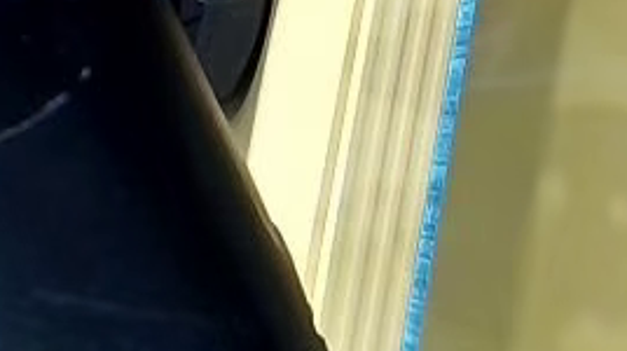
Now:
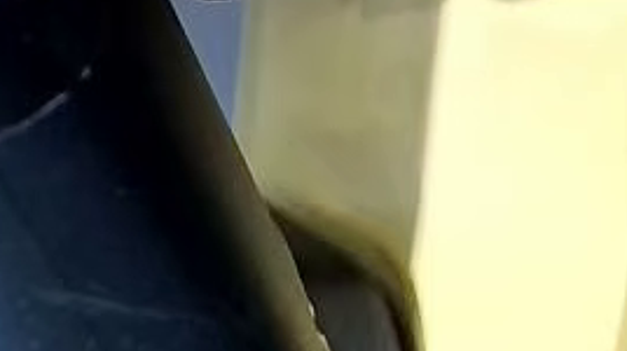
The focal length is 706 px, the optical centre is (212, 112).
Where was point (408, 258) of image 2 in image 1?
hidden
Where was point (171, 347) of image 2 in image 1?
on the gripper
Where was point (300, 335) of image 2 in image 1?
on the gripper
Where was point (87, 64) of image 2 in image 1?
on the gripper
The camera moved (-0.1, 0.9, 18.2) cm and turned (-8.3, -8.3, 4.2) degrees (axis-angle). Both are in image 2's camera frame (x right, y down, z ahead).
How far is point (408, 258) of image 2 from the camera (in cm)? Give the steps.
Match in image 1: hidden, so can't triangulate
Estimated depth ~ 26.3 cm
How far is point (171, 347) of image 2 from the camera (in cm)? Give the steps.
Match in image 1: it moves with the camera, so can't triangulate
Estimated depth ~ 7.2 cm
